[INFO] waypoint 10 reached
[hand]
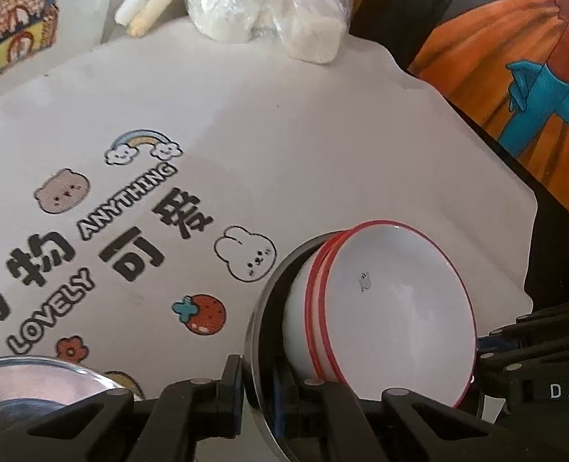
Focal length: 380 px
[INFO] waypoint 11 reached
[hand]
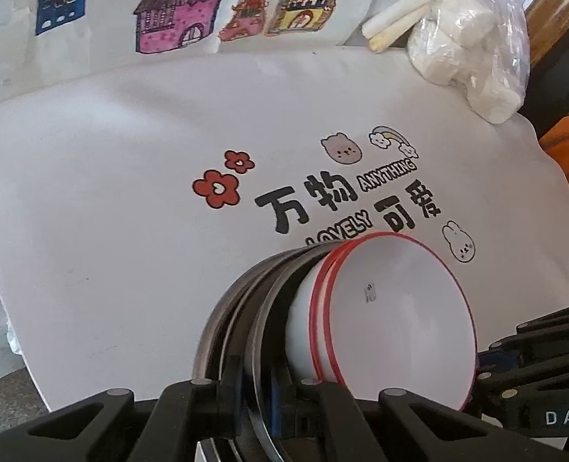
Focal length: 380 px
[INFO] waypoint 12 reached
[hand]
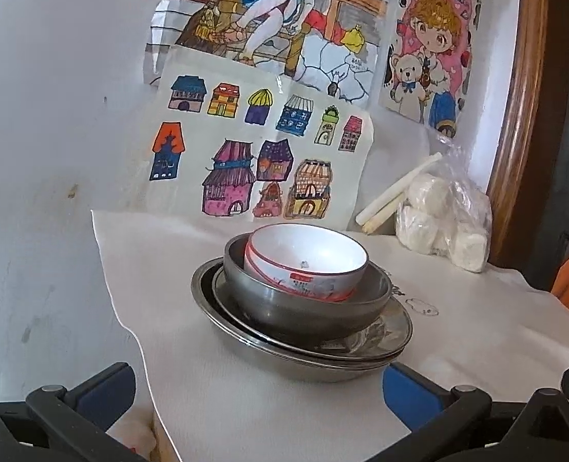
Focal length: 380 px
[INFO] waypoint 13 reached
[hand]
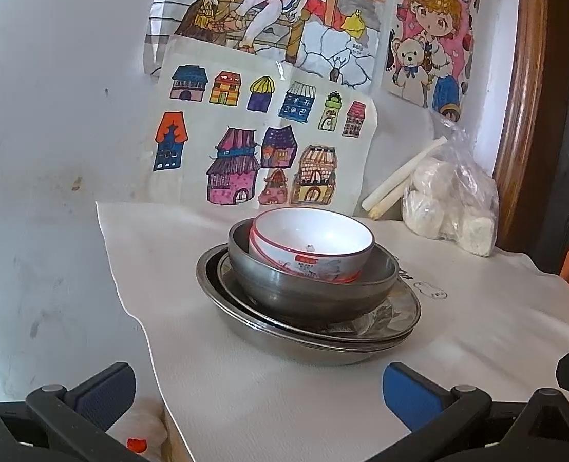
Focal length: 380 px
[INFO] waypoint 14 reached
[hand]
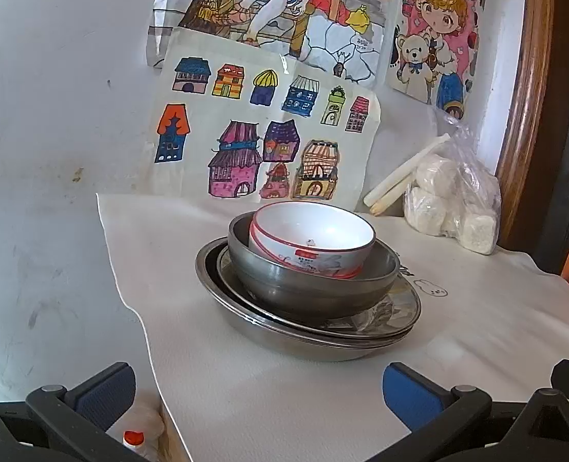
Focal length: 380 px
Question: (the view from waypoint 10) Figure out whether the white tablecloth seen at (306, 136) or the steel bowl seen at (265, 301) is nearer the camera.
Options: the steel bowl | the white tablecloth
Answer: the steel bowl

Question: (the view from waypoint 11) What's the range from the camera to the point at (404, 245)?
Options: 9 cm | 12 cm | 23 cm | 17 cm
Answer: 17 cm

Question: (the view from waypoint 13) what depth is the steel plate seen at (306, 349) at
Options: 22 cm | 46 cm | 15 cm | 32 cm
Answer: 22 cm

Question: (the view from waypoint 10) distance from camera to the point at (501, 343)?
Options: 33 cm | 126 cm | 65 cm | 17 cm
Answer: 17 cm

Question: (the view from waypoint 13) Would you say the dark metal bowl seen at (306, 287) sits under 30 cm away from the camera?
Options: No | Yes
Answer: Yes

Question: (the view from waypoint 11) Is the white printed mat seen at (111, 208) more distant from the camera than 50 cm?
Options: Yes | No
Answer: No

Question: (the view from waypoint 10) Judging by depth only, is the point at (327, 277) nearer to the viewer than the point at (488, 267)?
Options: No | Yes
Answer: Yes

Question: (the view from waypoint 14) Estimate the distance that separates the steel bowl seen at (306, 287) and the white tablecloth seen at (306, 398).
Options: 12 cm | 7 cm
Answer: 7 cm

